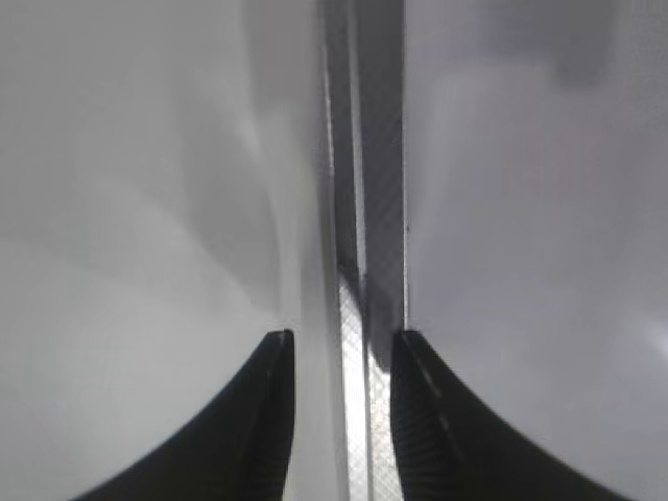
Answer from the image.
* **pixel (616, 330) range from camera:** 133 millimeters
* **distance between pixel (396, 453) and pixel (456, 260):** 46 millimeters
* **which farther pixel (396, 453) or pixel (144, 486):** pixel (396, 453)
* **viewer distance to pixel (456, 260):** 124 millimeters
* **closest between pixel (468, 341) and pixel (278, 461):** pixel (278, 461)
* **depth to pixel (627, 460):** 151 millimeters
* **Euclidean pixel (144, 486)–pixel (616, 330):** 119 millimeters
